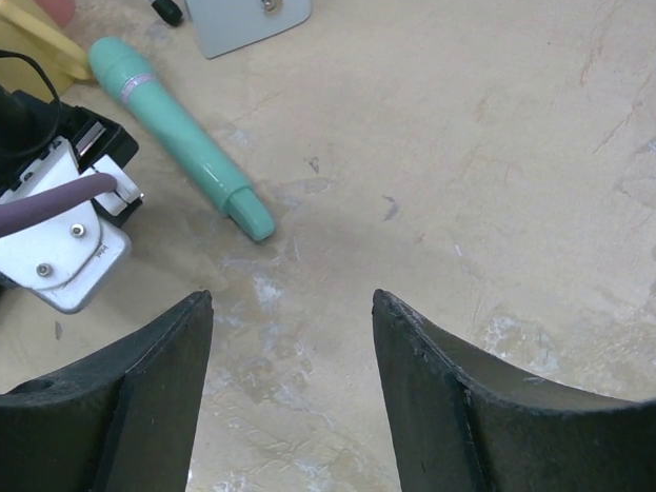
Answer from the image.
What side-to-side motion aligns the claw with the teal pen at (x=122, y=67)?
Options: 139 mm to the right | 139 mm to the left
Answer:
139 mm to the left
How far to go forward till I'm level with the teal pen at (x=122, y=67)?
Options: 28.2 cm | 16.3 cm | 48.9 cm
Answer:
28.2 cm
